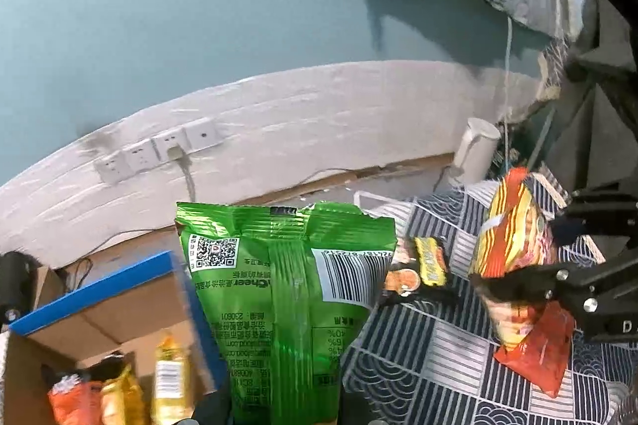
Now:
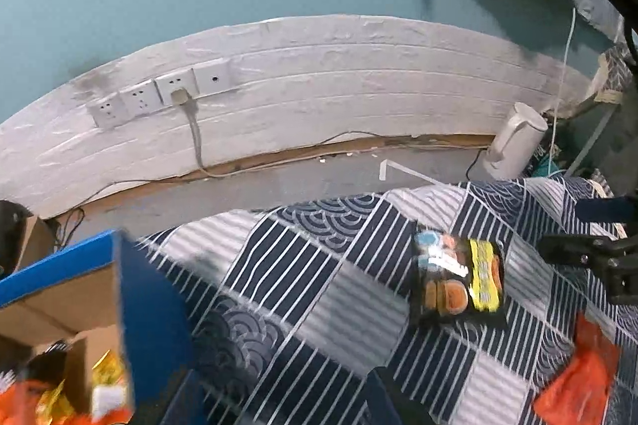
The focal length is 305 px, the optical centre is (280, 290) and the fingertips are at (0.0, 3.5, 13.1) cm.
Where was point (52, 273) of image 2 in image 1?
[108, 288]
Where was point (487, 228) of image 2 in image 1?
[434, 229]
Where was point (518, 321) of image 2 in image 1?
[469, 294]
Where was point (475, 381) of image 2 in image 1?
[438, 342]
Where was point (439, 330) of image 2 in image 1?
[401, 307]
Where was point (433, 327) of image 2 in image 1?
[396, 305]
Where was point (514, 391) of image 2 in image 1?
[475, 347]
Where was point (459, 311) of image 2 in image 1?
[414, 290]
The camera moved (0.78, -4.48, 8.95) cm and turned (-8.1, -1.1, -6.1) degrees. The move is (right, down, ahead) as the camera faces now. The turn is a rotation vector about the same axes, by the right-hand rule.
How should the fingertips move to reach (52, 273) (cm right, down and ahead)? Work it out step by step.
In image 1: (108, 288)
Lens distortion: too large to triangulate
Depth ≈ 16.1 cm
Right of the camera ≈ -15.2 cm
Down from the camera ≈ -1.2 cm
Offset = (right, down, depth) − fingertips = (-15.2, -1.2, 16.1) − (0.0, 3.5, 13.1) = (-15.2, -4.7, 3.0) cm
Between the fingers? no
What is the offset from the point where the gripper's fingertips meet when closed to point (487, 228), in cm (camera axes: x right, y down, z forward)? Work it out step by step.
In image 1: (434, 229)
Lens distortion: too large to triangulate
Depth ≈ 25.7 cm
Right of the camera ≈ 21.4 cm
Down from the camera ≈ -6.4 cm
Offset = (right, down, depth) − fingertips = (21.4, -6.4, 25.7) − (0.0, 3.5, 13.1) = (21.4, -9.9, 12.6) cm
Between the fingers? no
